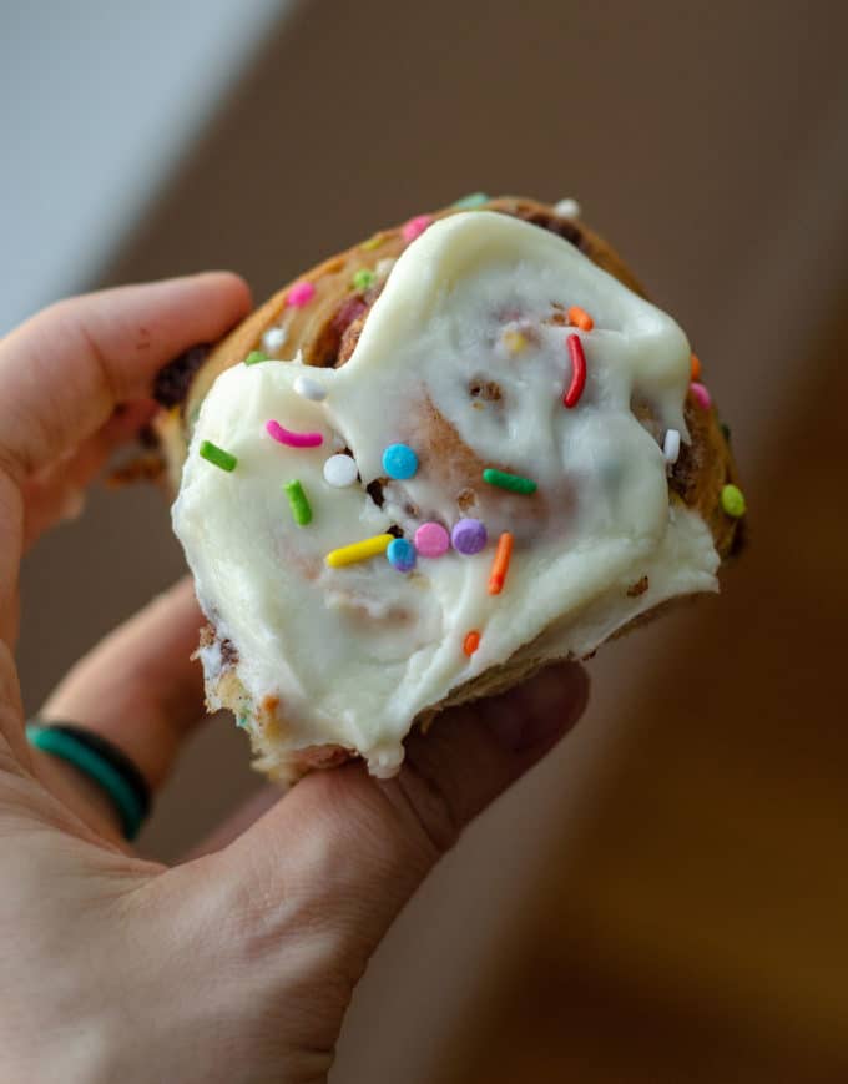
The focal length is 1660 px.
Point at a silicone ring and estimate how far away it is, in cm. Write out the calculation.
Pixel: (96, 769)
Edge pixels: (28, 722), (146, 812)
Apparent size = √((146 − 28)² + (812 − 722)²) = 148 px
Real size ≈ 2.3 cm
Distance = focal length × real size ÷ apparent size = 1660 × 2.3 ÷ 148 = 25.8 cm
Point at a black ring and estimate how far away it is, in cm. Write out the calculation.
Pixel: (109, 757)
Edge pixels: (35, 719), (151, 796)
Apparent size = √((151 − 35)² + (796 − 719)²) = 139 px
Real size ≈ 2.1 cm
Distance = focal length × real size ÷ apparent size = 1660 × 2.1 ÷ 139 = 25.1 cm
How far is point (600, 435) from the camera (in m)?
0.174
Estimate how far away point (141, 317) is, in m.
0.217
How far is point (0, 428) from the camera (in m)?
0.210
